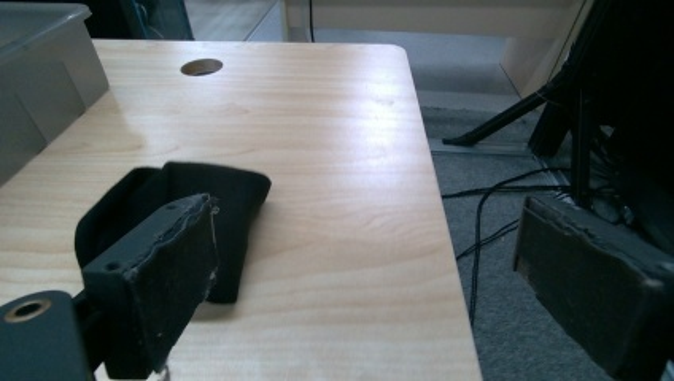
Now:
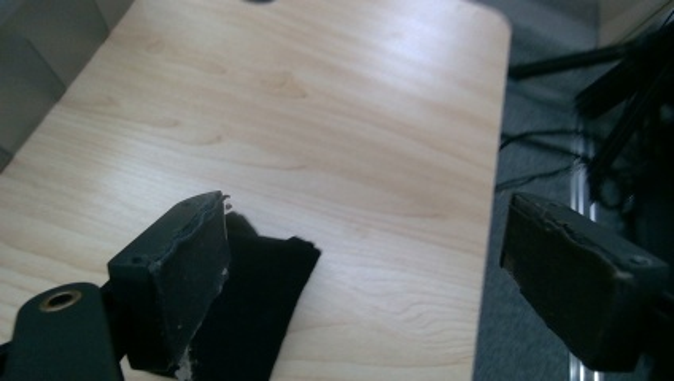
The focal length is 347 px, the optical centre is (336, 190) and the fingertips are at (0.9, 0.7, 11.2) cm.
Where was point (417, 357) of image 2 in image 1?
[392, 256]
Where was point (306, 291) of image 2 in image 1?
[267, 226]
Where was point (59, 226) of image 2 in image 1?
[31, 227]
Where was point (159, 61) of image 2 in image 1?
[126, 116]
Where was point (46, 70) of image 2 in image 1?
[32, 125]
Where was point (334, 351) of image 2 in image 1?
[304, 266]
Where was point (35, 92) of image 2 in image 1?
[21, 148]
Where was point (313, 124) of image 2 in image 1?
[257, 125]
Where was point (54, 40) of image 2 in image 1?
[39, 103]
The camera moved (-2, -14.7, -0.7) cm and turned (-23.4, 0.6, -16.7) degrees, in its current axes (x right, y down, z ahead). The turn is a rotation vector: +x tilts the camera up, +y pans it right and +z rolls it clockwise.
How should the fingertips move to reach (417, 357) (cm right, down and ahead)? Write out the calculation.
Match in image 1: (392, 256)
Lens distortion: small
Corrected for the turn = (392, 256) rotated by (23.4, -0.6, 16.7) degrees = (388, 127)
Parallax in y = 127 − 357 = -230 px
Pixels from centre = 127 − 190 = -63 px
Depth = (focal length × move down − pixels from centre × move ahead) ÷ parallax = (347 × (-14.7) − (-63) × (-0.7)) ÷ (-230) = (-5100.9 − 44.1) ÷ (-230) = -5145 ÷ (-230) = 22.4 cm
Right of the camera ≈ 5.2 cm
Down from the camera ≈ 10.9 cm
Offset = (right, down, depth) − fingertips = (5.2, 10.9, 22.4) − (0.9, 0.7, 11.2) = (4.3, 10.2, 11.2) cm
Between the fingers? no
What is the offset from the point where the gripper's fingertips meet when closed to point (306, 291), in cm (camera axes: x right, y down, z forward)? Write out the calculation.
Match in image 1: (267, 226)
Lens distortion: small
Corrected for the turn = (267, 226) rotated by (23.4, -0.6, 16.7) degrees = (273, 59)
Parallax in y = 59 − 291 = -232 px
Pixels from centre = 59 − 190 = -131 px
Depth = (focal length × move down − pixels from centre × move ahead) ÷ parallax = (347 × (-14.7) − (-131) × (-0.7)) ÷ (-232) = (-5100.9 − 91.7) ÷ (-232) = -5192.6 ÷ (-232) = 22.4 cm
Right of the camera = (x − centre x) × depth ÷ focal length = (306 − 336) × 22.4 ÷ 347 = -1.9 cm
Down from the camera = (y − centre y) × depth ÷ focal length = (291 − 190) × 22.4 ÷ 347 = 6.5 cm
Offset = (right, down, depth) − fingertips = (-1.9, 6.5, 22.4) − (0.9, 0.7, 11.2) = (-2.8, 5.8, 11.2) cm
Between the fingers? no
